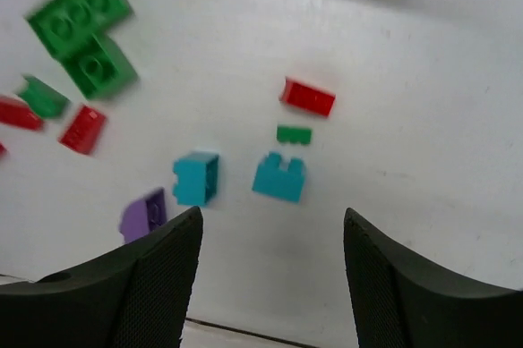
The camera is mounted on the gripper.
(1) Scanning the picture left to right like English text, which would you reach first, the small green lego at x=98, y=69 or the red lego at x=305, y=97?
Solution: the small green lego
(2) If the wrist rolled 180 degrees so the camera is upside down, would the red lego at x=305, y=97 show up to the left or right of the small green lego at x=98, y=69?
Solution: left
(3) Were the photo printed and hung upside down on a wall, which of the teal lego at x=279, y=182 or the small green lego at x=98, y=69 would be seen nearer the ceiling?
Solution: the teal lego
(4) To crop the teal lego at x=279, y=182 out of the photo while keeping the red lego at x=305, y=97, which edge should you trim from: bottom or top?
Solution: bottom
